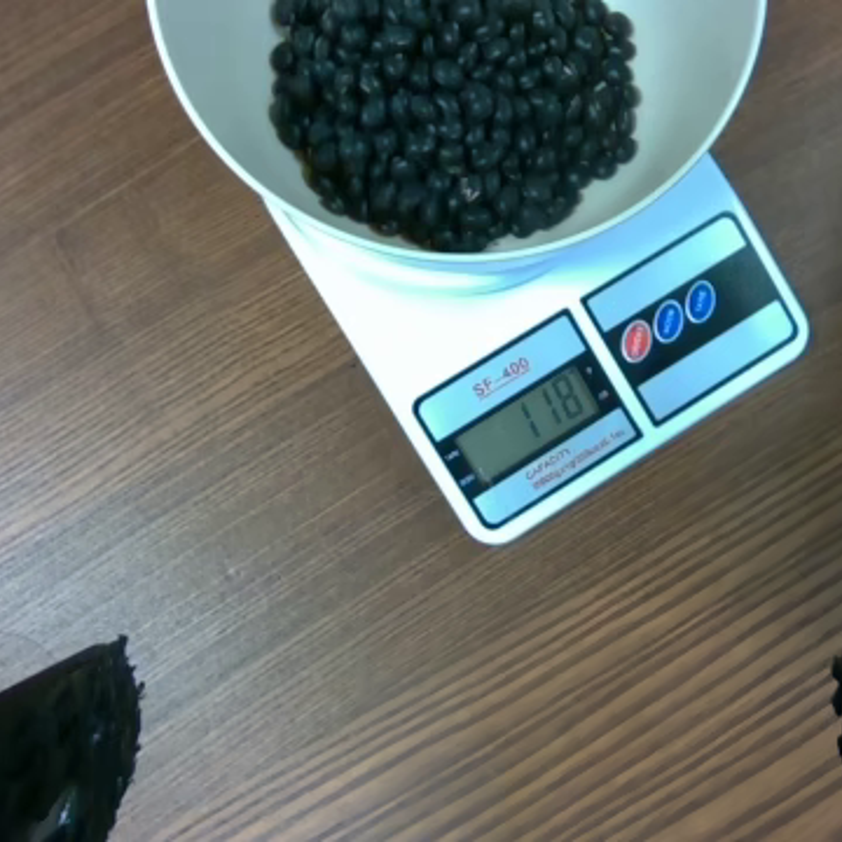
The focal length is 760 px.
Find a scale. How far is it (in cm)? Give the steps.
Location: (543, 375)
Edges: (379, 385), (722, 175)
Size in the image = sqrt((722 - 379)^2 + (385 - 175)^2) = 402 px
True size ≈ 15.0 cm
Distance from the camera = focal length * true size / size in the image = 760 * 15.0 / 402 = 28.4 cm
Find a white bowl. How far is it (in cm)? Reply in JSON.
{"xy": [216, 33], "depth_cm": 22.5}
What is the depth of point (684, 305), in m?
0.284
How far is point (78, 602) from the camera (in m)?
0.283
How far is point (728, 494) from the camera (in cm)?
30.0
